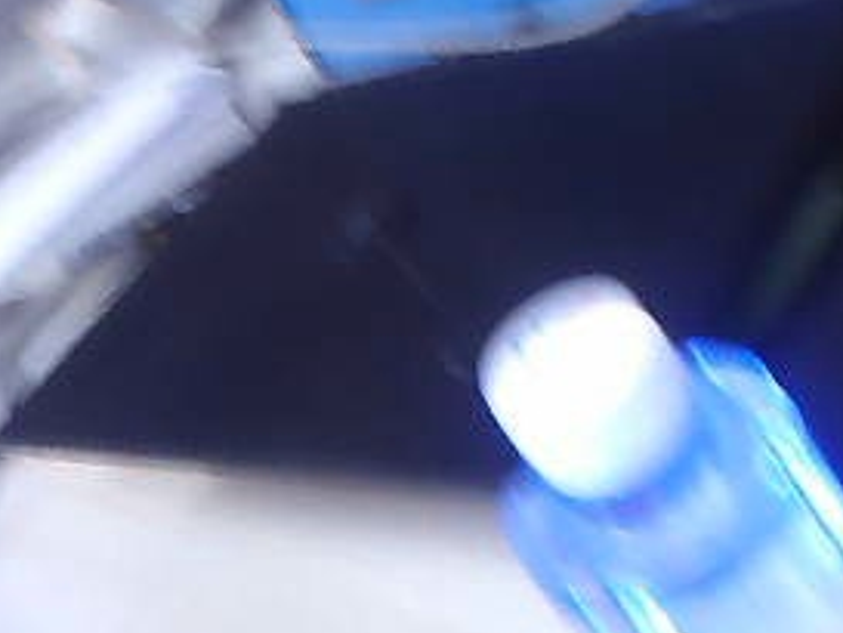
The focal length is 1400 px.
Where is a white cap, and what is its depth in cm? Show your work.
Position in the image: (588, 381)
Endpoints: (517, 443), (662, 334)
Span in pixels = sqrt((662 - 517)**2 + (443 - 334)**2) = 181 px
True span ~ 3.1 cm
Depth = focal length * true span / span in pixels = 1400 * 3.1 / 181 = 24.0 cm
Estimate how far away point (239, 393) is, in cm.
51.1
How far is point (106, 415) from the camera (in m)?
0.561
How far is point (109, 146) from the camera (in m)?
0.880
